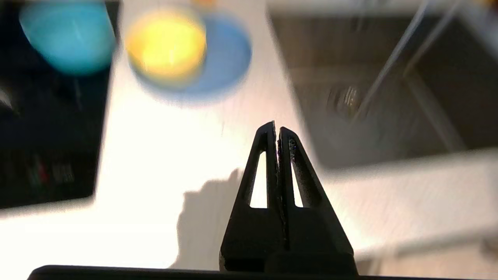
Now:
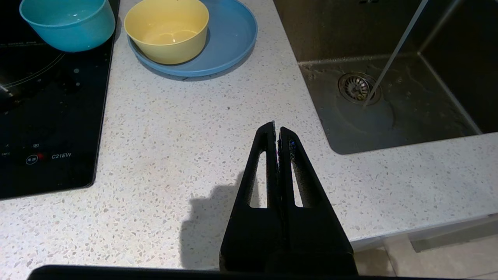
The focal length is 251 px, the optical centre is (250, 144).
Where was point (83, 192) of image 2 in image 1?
[84, 201]
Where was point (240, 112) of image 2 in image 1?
[234, 129]
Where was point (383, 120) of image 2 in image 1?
[370, 136]
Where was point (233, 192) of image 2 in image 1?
[226, 205]
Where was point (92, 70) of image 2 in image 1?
[92, 84]
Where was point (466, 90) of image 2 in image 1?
[446, 110]
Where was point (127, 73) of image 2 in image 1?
[125, 88]
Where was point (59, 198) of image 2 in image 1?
[57, 208]
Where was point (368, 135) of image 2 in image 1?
[355, 150]
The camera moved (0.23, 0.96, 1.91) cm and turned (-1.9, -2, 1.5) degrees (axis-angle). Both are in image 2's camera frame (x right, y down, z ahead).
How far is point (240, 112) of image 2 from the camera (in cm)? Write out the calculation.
Match in image 1: (234, 129)
Lens distortion: small
With the camera's turn undone = (234, 129) rotated by (1.9, 2, -1.5) degrees = (242, 121)
Disparity in y = 121 - 112 = 9 px, too small to triangulate
Depth ~ 33.7 cm
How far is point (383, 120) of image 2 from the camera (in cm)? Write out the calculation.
Match in image 1: (370, 136)
Lens distortion: small
With the camera's turn undone = (370, 136) rotated by (1.9, 2, -1.5) degrees = (381, 124)
Disparity in y = 124 - 120 = 4 px, too small to triangulate
Depth ~ 62.1 cm
